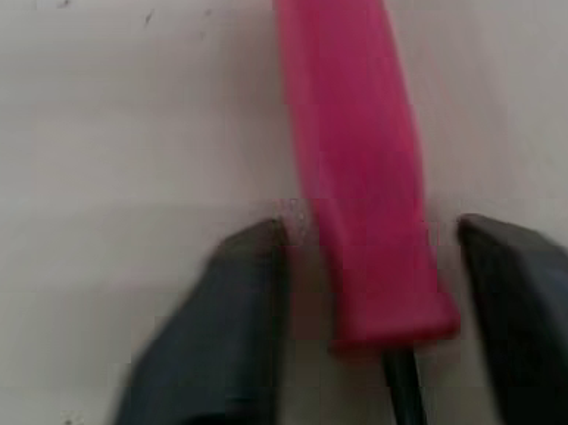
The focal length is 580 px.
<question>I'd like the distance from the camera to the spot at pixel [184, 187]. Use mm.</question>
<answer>Estimated at 107 mm.</answer>
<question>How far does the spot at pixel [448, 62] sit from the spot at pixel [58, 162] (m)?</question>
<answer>About 0.079 m, straight-line.</answer>
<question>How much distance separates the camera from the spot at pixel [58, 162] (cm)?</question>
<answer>Roughly 11.0 cm from the viewpoint.</answer>
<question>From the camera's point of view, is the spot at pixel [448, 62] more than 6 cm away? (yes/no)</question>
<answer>Yes</answer>
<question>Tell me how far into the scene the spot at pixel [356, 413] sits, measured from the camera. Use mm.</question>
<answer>Close to 93 mm.</answer>
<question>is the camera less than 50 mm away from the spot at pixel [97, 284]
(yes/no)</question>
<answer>No</answer>
